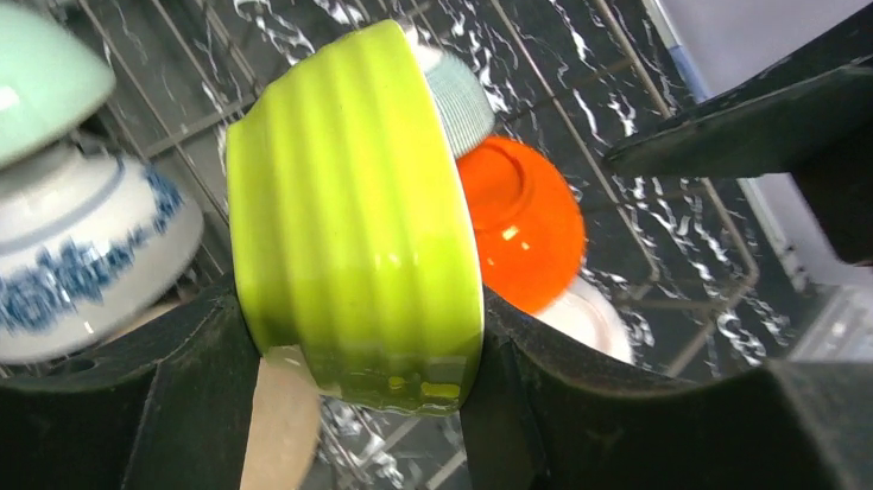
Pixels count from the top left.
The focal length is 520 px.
Which is further off, the yellow-green bowl at (356, 271) or the orange bowl at (518, 192)? Reply in plain English.
Comparing the yellow-green bowl at (356, 271) with the orange bowl at (518, 192), the object at greater depth is the orange bowl.
what length is the yellow-green bowl at (356, 271)
Reply in plain English.
The physical length of the yellow-green bowl at (356, 271) comes to roughly 0.087m.
